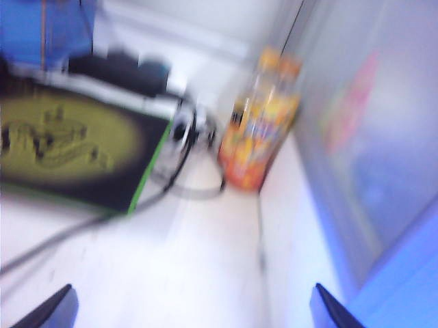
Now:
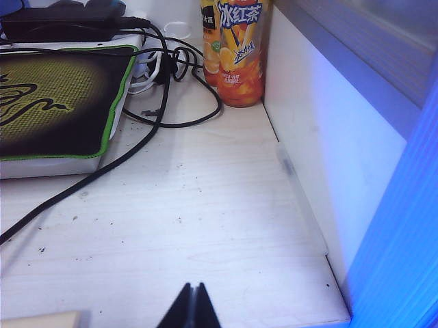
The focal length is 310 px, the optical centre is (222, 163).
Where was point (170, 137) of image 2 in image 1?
[175, 199]
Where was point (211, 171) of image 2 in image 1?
[201, 245]
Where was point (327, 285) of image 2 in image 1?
out of view
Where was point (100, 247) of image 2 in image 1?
[100, 290]
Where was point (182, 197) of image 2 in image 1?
[173, 263]
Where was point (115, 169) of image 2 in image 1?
[126, 220]
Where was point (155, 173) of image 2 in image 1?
[157, 234]
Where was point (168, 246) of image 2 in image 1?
[152, 305]
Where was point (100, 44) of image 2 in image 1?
[144, 104]
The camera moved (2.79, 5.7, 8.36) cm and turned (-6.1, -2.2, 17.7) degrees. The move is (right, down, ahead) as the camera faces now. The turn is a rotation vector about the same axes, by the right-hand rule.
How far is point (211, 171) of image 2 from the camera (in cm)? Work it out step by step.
In image 1: (201, 245)
Lens distortion: small
Corrected for the turn = (201, 245) rotated by (6.1, 2.2, -17.7) degrees = (233, 212)
Parallax in y = 212 - 171 = 41 px
Pixels from centre = 212 - 163 = 49 px
Depth = (focal length * move down - pixels from centre * move ahead) / parallax = (310 * 5.7 - 49 * 8.36) / 41 = (1767 - 409.64) / 41 = 1357.36 / 41 = 33.1 cm
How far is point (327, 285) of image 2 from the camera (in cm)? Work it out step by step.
In image 1: out of view, so can't triangulate
Estimated depth ≈ 23.0 cm
